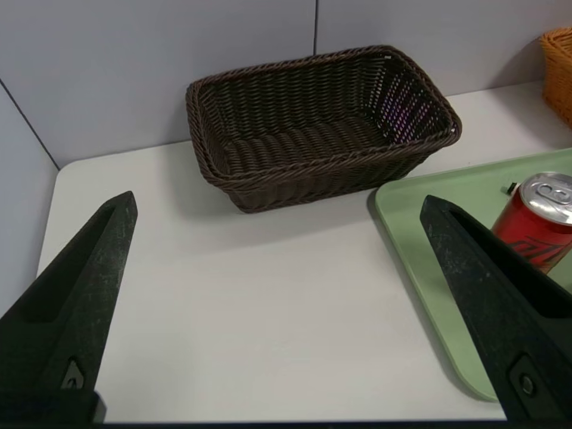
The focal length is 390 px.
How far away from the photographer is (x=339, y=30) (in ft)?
1.679

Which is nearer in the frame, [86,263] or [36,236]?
[86,263]

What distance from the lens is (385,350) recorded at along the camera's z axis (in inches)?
15.17

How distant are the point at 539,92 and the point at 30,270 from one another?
0.790 meters

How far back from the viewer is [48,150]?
54.0cm

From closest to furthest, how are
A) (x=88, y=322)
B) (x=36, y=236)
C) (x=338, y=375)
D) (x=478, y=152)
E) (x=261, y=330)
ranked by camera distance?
(x=88, y=322), (x=338, y=375), (x=261, y=330), (x=36, y=236), (x=478, y=152)

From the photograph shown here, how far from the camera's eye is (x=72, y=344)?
70mm

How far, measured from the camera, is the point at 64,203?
51.4cm

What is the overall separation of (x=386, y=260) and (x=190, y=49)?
13.96 inches

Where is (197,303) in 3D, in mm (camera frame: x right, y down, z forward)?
(-99, 99, 418)

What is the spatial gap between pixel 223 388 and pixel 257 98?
0.372m

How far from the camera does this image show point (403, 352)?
38.4cm

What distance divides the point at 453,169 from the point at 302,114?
219mm

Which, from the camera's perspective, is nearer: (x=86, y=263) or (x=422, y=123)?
(x=86, y=263)

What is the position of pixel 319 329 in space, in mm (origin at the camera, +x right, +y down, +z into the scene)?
(34, 118, 398)

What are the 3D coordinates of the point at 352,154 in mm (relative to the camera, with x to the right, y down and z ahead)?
(69, -64, 415)

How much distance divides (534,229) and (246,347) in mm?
272

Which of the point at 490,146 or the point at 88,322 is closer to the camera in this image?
the point at 88,322

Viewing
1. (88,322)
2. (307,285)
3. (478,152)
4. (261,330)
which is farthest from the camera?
(478,152)

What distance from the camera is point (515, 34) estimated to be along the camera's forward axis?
1.913 ft

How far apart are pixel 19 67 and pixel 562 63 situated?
705mm

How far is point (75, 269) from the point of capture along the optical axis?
0.083 m

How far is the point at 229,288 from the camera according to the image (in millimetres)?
430
